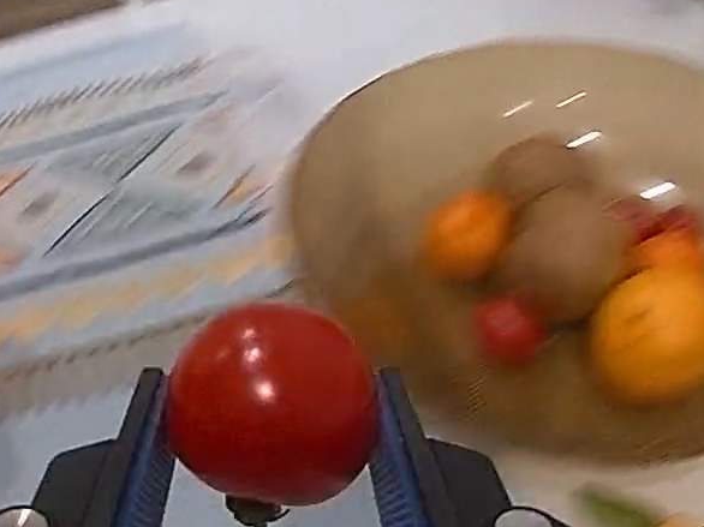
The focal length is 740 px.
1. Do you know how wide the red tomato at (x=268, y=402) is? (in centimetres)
3.2 cm
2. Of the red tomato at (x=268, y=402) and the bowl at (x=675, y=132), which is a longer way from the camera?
the bowl
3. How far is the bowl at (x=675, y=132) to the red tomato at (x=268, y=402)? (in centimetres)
35.5 cm
